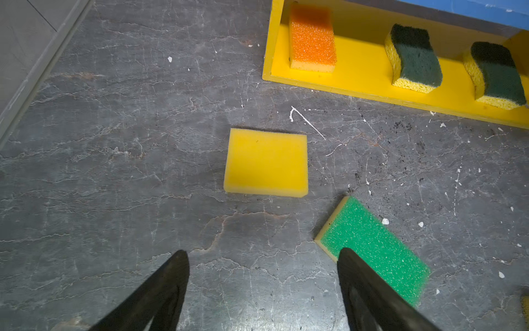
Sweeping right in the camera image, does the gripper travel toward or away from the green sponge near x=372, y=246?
Toward
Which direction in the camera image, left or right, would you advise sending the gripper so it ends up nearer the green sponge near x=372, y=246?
Right
